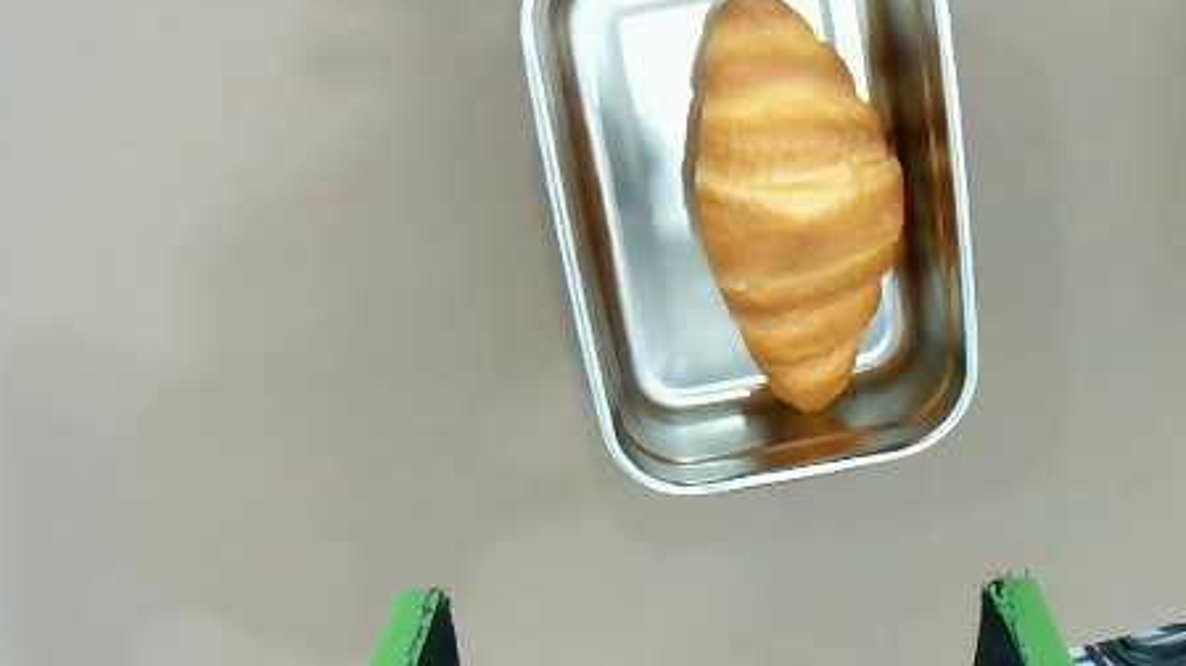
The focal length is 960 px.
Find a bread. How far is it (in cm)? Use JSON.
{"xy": [796, 170], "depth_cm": 29.1}
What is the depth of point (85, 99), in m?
0.308
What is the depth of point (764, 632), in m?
0.406
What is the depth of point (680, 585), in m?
0.394
